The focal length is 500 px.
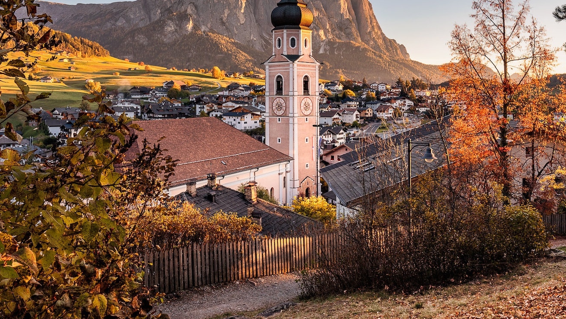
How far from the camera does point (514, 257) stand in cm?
1258

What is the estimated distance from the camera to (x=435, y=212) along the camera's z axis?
490 inches

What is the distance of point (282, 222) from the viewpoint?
81.3 ft

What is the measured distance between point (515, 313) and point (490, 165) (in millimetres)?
13706

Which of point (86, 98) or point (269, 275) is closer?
point (86, 98)

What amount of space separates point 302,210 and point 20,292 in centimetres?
3119

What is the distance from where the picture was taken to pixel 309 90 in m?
53.9

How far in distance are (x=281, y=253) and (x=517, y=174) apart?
38.0 feet

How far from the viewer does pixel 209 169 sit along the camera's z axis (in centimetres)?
3469

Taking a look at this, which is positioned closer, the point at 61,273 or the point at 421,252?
the point at 61,273

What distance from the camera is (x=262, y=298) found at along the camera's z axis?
16114 millimetres

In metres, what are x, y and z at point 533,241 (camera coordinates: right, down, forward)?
(6.75, 2.19, 12.89)

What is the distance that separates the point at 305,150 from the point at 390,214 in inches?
1573

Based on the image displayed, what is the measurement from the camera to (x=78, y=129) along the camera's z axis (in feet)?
9.55

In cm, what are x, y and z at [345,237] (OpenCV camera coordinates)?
(167, 205, 1311)

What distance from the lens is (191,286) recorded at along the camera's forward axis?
1693 cm

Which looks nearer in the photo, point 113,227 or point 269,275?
point 113,227

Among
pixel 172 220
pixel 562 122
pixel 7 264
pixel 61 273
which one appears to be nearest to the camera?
pixel 7 264

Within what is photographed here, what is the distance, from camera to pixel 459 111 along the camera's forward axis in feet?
69.6

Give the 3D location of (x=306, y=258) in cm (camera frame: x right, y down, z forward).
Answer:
(96, 393, 1987)

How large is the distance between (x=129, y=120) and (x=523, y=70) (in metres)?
20.9

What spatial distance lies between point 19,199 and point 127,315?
0.88 meters

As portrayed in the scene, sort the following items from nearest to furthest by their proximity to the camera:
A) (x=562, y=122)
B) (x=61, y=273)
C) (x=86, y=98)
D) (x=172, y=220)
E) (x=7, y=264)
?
(x=7, y=264), (x=61, y=273), (x=86, y=98), (x=172, y=220), (x=562, y=122)
